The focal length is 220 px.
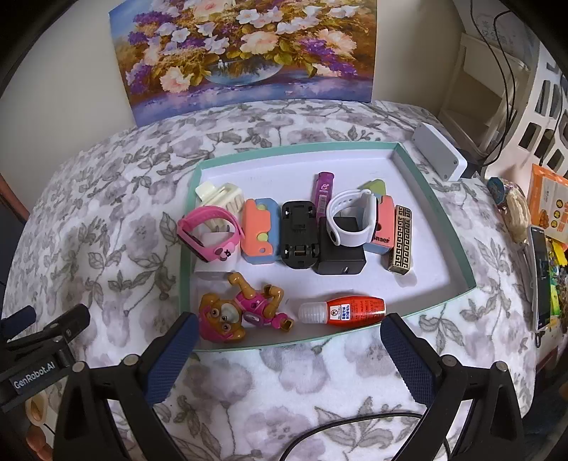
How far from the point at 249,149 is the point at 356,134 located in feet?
0.587

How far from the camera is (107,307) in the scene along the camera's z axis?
19.8 centimetres

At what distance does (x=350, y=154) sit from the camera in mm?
281

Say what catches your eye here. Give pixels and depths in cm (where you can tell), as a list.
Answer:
- black clip (299,234): 20.4 cm
- pink watch (209,234): 20.3 cm
- flower painting (245,50)
- white watch (350,222): 20.5 cm
- green tray (448,228): 20.3 cm
- orange glue bottle (343,310): 17.3 cm

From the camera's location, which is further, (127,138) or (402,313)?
(127,138)

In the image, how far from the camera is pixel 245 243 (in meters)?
0.205

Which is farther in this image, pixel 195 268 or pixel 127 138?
pixel 127 138

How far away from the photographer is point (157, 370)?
6.3 centimetres

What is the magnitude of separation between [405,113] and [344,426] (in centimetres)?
56.6

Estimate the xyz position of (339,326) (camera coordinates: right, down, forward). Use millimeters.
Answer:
(44, 66, 177)

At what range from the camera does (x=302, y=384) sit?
0.164 meters

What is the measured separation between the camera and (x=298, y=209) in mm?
213

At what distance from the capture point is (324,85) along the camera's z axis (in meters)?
0.363

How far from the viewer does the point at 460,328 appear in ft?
0.567

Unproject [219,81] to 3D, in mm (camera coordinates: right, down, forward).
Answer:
(-147, -364, 350)

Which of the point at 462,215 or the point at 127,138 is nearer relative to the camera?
the point at 462,215

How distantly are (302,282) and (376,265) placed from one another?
0.079m

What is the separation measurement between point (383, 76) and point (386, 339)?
570mm
